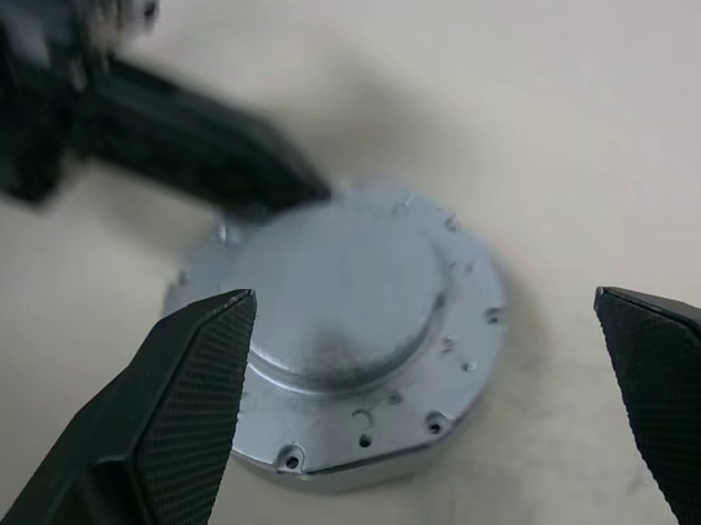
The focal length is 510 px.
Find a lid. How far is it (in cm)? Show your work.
Location: (345, 327)
Endpoints: (307, 207), (384, 481)
Span in the image = √((384 - 307)² + (481 - 207)²) = 285 px
Real span ≈ 8.0 cm
Depth = focal length · real span / span in the image = 510 · 8.0 / 285 = 14.3 cm
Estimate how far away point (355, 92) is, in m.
0.227
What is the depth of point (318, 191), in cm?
15.6
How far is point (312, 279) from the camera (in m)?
0.141
